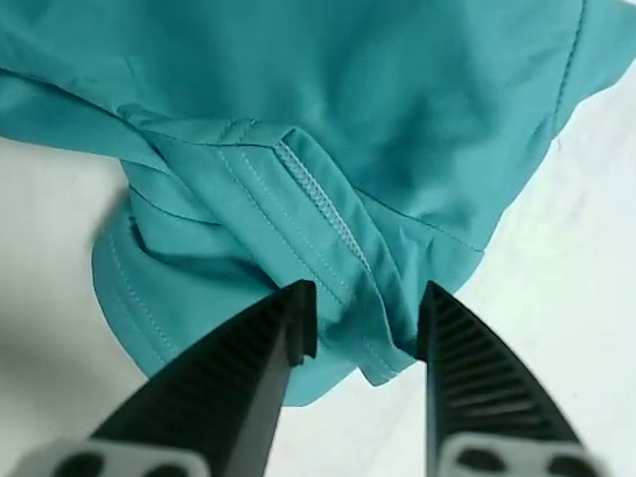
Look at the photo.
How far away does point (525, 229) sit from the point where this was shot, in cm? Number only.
21.4
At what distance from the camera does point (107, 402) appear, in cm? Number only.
23.1
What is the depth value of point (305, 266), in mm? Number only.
182
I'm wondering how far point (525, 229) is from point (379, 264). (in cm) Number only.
7.4
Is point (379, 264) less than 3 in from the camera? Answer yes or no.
no
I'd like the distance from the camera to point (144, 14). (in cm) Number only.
18.7
